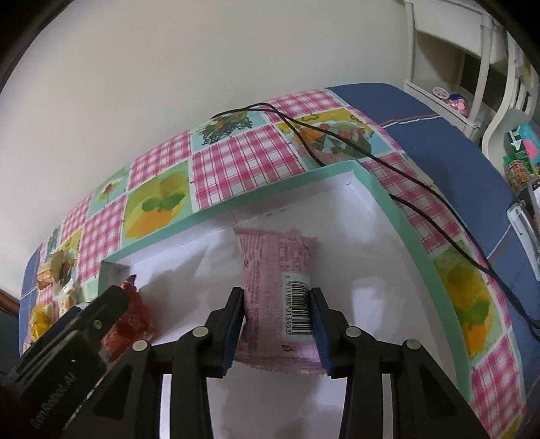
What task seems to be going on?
The gripper seems to be picking up or placing a pink packet in a white container.

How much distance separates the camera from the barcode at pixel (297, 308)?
About 0.109 meters

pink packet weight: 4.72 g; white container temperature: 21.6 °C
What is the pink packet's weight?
The pink packet weighs 4.72 g.

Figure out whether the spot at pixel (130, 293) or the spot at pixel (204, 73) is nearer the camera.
The spot at pixel (130, 293)

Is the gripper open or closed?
The gripper is closed around a pink packet.

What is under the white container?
A patchwork-patterned cloth with pink checks

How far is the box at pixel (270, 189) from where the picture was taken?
About 0.176 meters

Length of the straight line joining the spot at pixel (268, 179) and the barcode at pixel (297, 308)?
About 0.146 meters

